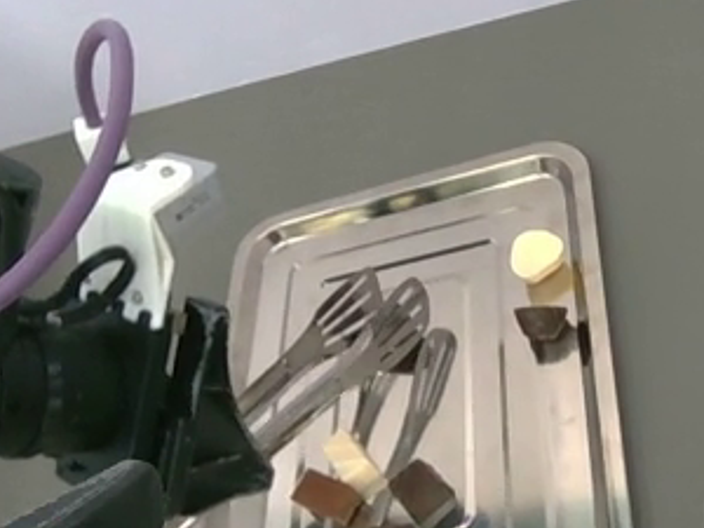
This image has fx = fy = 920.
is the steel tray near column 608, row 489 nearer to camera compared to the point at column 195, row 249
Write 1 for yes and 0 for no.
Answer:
1
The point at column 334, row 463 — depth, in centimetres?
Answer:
52.2 centimetres.
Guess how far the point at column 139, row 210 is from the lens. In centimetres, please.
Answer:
39.1 centimetres.
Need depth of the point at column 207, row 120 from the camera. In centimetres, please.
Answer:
81.2 centimetres.
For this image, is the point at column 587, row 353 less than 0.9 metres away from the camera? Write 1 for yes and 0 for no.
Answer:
1
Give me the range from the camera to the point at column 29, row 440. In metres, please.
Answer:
0.373 metres.
